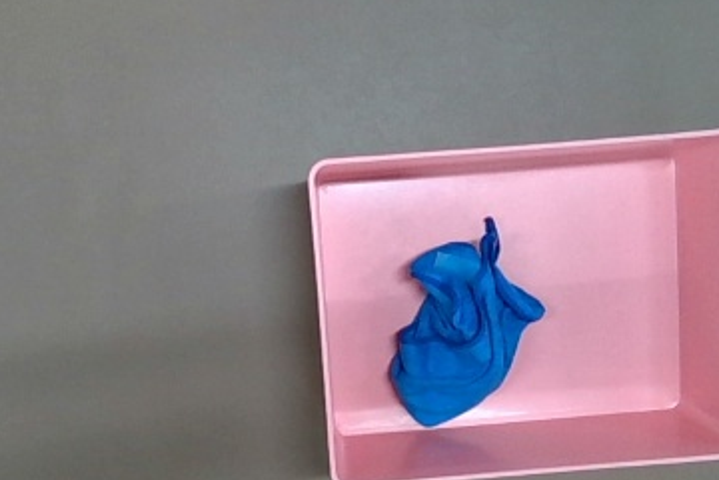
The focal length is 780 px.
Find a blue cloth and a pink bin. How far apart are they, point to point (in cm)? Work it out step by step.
Blue cloth: at (454, 353), depth ≈ 62.0 cm
Pink bin: at (632, 233), depth ≈ 64.2 cm
Gap across the image ≈ 18.2 cm
Depth gap = 64.2 − 62.0 = 2.2 cm
Straight-line distance = √(gap across the image² + depth gap²) = √(18.2² + 2.2²) = 18.3 cm
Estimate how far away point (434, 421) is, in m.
0.65
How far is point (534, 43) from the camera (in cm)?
62.2
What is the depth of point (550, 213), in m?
0.64
